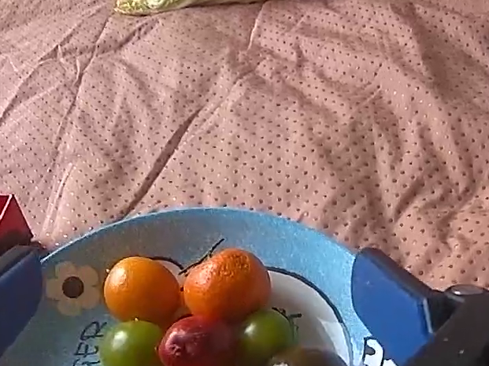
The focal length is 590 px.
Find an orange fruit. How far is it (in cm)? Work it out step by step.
Pixel: (231, 285)
Edge pixels: (188, 308), (264, 266)
Apparent size = √((264 − 188)² + (308 − 266)²) = 87 px
Real size ≈ 3.9 cm
Depth = focal length × real size ÷ apparent size = 590 × 3.9 ÷ 87 = 26.4 cm
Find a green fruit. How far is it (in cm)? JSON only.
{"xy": [130, 345], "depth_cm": 24.0}
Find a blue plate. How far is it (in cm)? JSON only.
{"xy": [309, 267], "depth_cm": 26.9}
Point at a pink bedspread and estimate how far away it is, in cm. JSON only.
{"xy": [445, 111], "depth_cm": 32.6}
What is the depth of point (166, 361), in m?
0.226
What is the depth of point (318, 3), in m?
0.456
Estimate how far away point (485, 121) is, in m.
0.315
